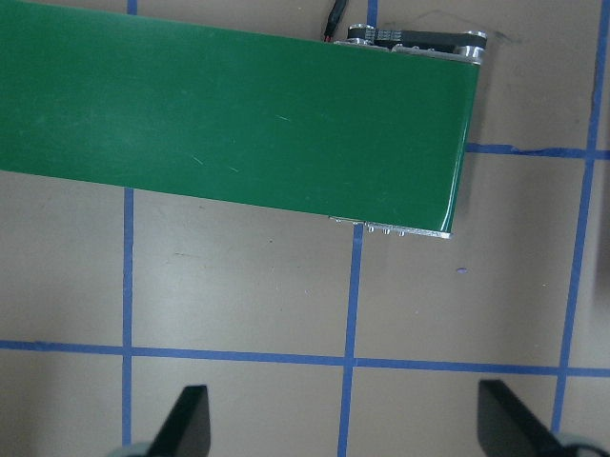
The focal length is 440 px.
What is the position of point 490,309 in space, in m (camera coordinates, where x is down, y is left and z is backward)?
(0.093, -0.197, -0.483)

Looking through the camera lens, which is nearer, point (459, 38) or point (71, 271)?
point (459, 38)

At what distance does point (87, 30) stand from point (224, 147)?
0.508 feet

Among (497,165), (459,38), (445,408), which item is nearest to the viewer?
(459,38)

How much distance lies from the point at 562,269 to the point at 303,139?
31.9cm

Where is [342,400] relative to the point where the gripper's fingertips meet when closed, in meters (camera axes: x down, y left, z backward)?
(0.137, -0.025, -0.335)

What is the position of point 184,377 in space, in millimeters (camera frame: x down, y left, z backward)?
(170, 141, -491)

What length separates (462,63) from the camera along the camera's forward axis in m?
0.384

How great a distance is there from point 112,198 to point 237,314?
182mm

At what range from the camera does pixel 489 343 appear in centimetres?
48.8

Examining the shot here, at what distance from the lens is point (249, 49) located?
0.383 metres

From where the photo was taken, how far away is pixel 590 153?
463mm

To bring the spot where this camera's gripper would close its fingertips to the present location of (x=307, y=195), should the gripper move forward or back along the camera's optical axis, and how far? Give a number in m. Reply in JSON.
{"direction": "forward", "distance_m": 0.237}

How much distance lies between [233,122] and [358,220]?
0.143 meters

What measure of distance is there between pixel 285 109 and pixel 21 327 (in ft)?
1.243

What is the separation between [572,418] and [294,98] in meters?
0.470

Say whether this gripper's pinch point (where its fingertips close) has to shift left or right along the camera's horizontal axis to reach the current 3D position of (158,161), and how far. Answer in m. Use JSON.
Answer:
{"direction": "left", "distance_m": 0.146}

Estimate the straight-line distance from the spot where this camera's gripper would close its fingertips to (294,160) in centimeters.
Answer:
26.3

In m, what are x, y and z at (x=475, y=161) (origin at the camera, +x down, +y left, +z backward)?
(-0.068, -0.173, -0.464)

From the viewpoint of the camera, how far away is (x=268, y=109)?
0.389 metres

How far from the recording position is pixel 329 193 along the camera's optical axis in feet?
1.300

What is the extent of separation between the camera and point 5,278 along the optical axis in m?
0.477

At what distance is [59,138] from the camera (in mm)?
390

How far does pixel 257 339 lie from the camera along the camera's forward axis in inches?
19.14

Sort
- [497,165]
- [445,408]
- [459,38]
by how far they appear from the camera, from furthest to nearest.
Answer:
[445,408] → [497,165] → [459,38]

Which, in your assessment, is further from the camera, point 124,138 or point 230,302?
point 230,302
